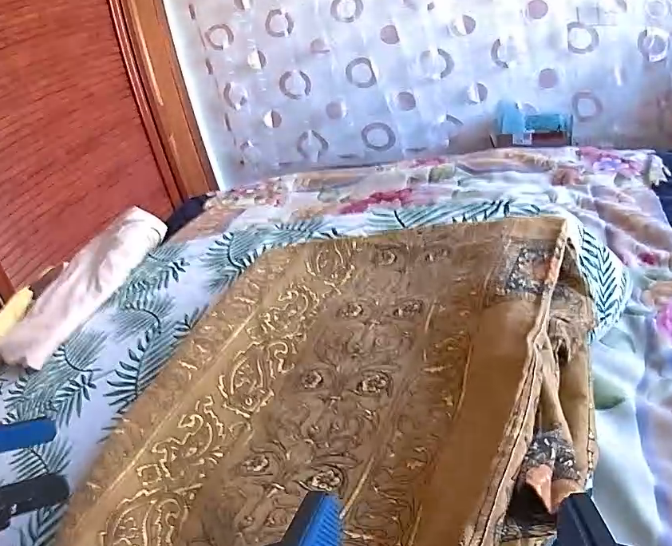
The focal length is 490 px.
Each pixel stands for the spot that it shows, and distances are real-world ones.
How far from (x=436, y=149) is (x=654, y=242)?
54.52 inches

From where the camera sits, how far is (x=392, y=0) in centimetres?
183.7

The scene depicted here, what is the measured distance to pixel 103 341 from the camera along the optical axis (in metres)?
0.485

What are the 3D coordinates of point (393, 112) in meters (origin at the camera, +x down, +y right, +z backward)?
(-0.702, 0.217, -2.087)

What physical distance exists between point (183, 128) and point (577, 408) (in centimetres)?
236.6

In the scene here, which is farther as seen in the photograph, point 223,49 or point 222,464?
point 223,49

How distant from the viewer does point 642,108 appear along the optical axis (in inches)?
65.82

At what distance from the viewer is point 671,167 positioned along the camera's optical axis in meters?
1.120

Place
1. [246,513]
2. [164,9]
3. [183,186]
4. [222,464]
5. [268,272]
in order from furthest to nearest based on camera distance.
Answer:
[164,9], [183,186], [268,272], [222,464], [246,513]

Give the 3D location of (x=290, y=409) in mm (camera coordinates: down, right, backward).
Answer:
(75, -27, -272)

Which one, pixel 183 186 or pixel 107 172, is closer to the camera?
pixel 107 172

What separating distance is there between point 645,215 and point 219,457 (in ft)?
3.310

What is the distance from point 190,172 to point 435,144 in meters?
1.135

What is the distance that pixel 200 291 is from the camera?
19.47 inches

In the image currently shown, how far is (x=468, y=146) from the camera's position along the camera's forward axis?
2.054 meters

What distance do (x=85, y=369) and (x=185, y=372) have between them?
0.629ft

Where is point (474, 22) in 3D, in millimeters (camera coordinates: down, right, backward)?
(-1043, 487, -1790)

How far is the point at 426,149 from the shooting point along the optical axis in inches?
83.41

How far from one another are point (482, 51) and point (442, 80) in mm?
207

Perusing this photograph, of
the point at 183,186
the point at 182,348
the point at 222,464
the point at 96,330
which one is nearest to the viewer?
the point at 222,464

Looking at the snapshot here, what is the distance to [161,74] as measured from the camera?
2.111 m

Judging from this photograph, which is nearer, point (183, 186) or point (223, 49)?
point (183, 186)

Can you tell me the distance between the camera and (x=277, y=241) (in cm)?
53.8
